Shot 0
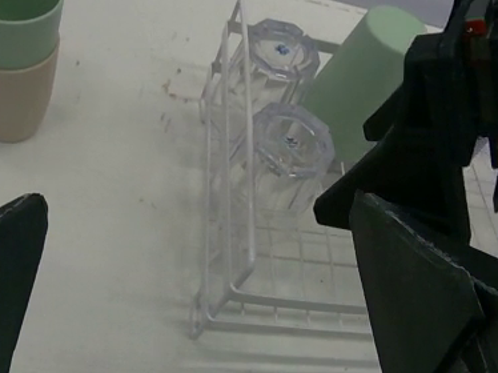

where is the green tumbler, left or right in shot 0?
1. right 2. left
1

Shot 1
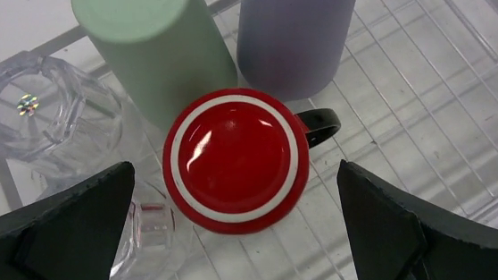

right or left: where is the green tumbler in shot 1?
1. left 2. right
1

